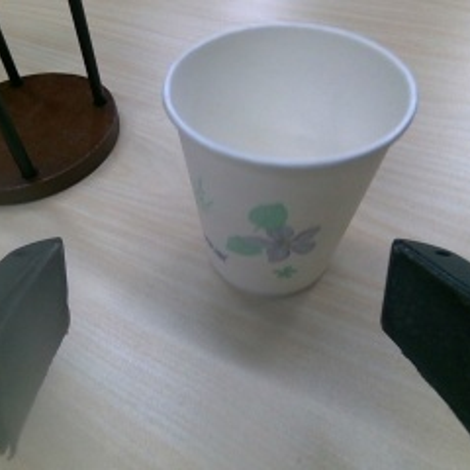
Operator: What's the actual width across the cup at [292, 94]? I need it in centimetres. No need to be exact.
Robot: Roughly 7 centimetres
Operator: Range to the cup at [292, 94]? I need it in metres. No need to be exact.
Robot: Roughly 0.15 metres
